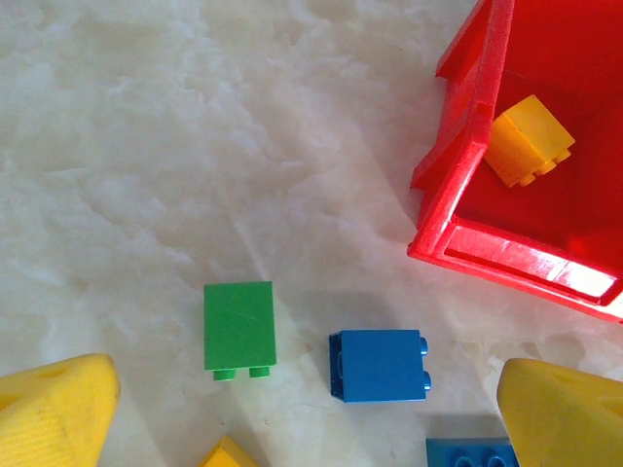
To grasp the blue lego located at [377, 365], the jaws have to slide right.
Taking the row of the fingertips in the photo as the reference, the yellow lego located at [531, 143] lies above it.
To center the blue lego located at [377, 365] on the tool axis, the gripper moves 32 mm right and 58 mm down.
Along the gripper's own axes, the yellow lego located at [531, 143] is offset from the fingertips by 128 mm right, 24 mm up and 151 mm forward.
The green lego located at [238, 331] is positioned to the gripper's left.
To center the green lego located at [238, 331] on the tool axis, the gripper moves 31 mm left and 42 mm down.
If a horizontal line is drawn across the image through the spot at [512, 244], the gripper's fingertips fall below it.
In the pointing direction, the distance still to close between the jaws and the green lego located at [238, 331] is 66 mm.
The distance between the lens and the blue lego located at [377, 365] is 175 mm.
